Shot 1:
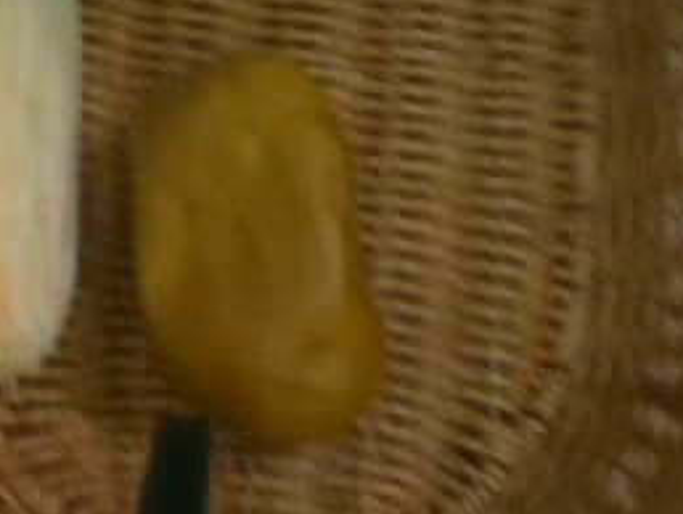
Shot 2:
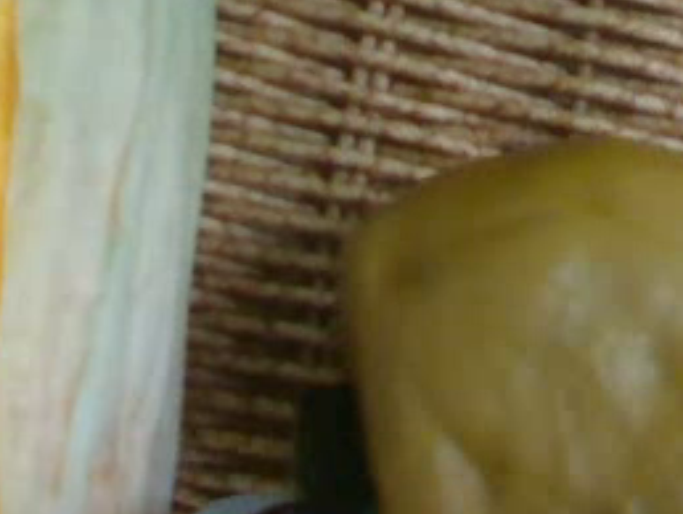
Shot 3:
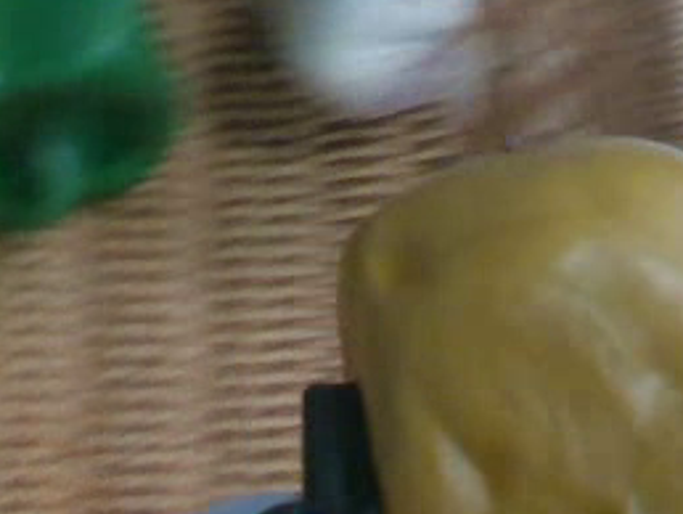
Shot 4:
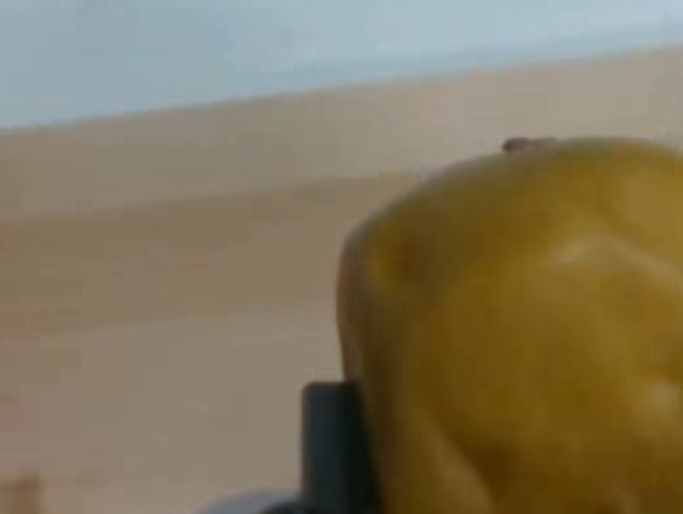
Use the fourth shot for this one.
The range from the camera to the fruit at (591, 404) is 5.6 inches.
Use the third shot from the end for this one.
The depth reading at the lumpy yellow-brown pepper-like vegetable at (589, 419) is 6.1 inches.
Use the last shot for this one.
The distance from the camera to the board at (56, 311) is 12.2 inches.
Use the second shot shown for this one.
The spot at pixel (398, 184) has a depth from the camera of 8.9 inches.
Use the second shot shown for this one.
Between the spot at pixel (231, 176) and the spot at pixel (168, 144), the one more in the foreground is the spot at pixel (168, 144).
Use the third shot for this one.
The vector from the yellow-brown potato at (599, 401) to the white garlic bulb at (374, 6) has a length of 8.7 inches.
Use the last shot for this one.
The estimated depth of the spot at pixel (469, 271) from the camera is 5.9 inches.
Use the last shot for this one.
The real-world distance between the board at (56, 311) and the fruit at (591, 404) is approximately 7.2 inches.
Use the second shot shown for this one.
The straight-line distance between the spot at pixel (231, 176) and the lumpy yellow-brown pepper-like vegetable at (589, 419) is 3.3 inches.
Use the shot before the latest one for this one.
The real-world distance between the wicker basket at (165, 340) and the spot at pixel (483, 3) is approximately 4.3 inches.
